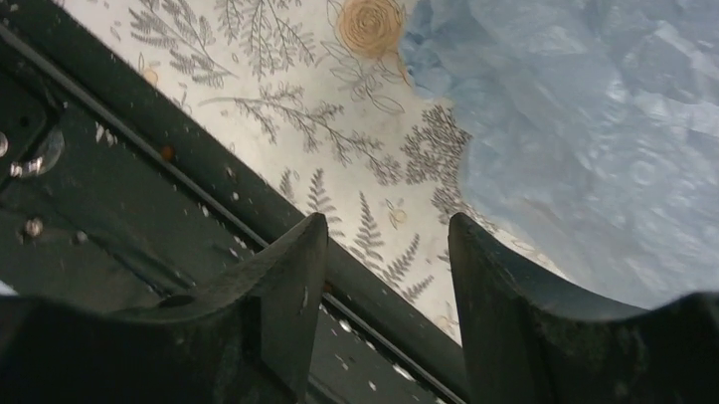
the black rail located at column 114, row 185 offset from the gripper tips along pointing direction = 0.081m
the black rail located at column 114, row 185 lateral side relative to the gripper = Left
